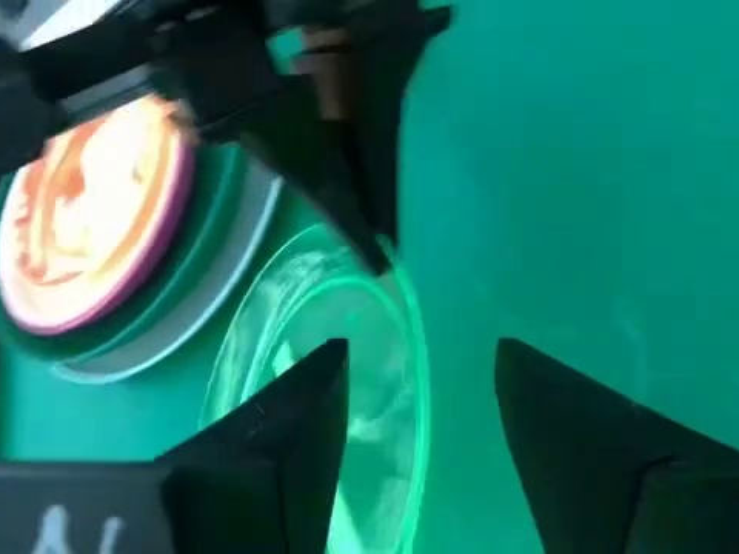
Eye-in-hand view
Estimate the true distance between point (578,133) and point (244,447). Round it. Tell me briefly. The estimated distance from point (244,447) to point (578,133) is 0.21 meters.
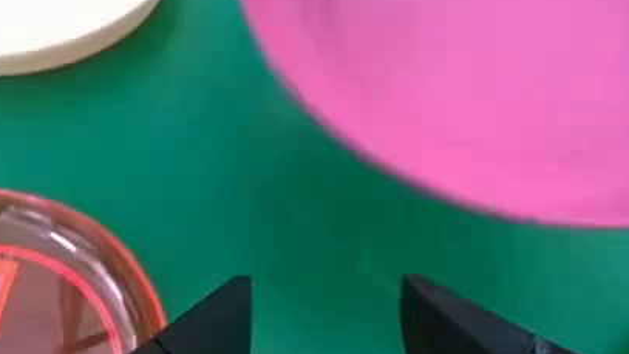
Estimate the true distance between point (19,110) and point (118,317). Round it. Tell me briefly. The estimated distance from point (118,317) to point (19,110) is 0.12 meters.
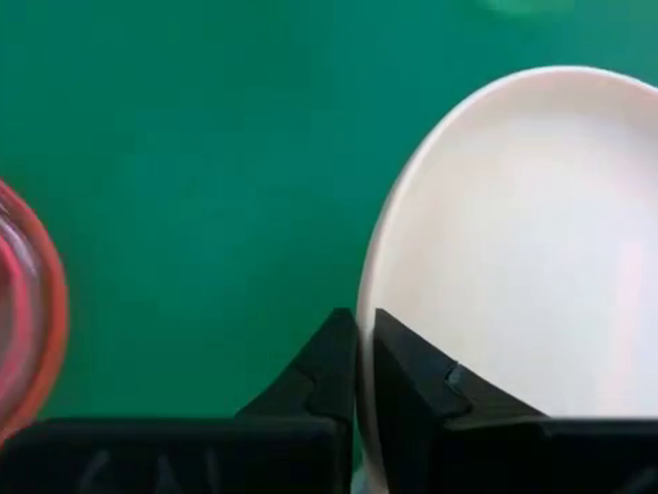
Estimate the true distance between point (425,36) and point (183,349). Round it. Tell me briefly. The estimated distance from point (183,349) to point (425,36) is 0.26 meters.
